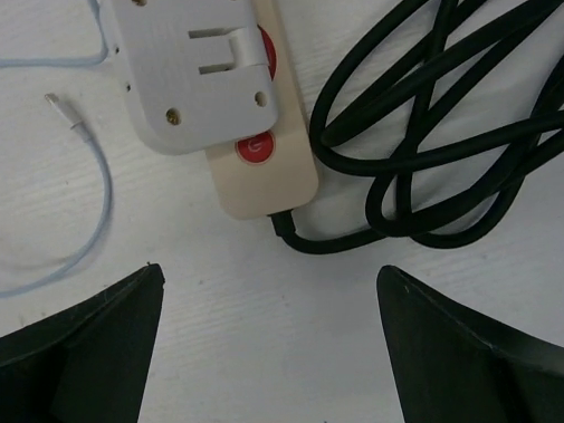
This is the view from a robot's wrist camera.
What's the camera's distance to the thin white lead at (108, 190)? Give it in millimetres.
Answer:
229
Work out how far pixel (510, 212) is from the camera's viewpoint. Give it in millimetres.
Answer:
209
What's the camera's distance to pixel (498, 178)? Give it in millimetres.
Answer:
185
ok so pixel (547, 365) and the beige power strip at (263, 179), which one is further away from the camera in this shot
Answer:
beige power strip at (263, 179)
